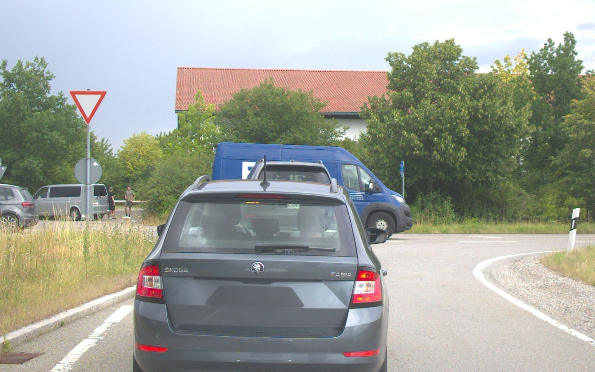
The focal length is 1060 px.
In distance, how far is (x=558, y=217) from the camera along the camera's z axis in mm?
46466

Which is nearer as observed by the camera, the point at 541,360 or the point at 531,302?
the point at 541,360

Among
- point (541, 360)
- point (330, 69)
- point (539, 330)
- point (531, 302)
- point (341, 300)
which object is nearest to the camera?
point (341, 300)

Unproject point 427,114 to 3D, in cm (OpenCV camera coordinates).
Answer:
(558, -285, 4492)

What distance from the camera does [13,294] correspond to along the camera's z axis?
11.3m

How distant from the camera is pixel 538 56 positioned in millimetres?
55956

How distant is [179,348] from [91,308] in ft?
16.2

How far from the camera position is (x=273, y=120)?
52019mm

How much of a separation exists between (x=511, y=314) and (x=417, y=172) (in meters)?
34.4

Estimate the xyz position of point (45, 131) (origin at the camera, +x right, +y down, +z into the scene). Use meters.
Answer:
(-13.91, -2.79, 59.06)

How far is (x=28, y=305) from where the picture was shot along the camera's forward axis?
10.4m

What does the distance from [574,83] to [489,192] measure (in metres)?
7.54

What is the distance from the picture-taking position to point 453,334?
10462 mm

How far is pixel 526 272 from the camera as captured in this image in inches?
706

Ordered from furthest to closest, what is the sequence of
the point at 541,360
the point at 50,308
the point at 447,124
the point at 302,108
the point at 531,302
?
1. the point at 302,108
2. the point at 447,124
3. the point at 531,302
4. the point at 50,308
5. the point at 541,360

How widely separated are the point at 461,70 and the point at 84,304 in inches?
1509

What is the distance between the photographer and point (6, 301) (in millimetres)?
10485

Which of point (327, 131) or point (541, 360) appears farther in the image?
point (327, 131)

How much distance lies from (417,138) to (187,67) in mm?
32355

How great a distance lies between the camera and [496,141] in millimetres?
46640

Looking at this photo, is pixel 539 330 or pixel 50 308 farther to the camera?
pixel 539 330

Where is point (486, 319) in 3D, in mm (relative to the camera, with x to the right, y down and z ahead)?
(2120, 1515, 11811)

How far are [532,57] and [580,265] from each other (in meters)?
43.7
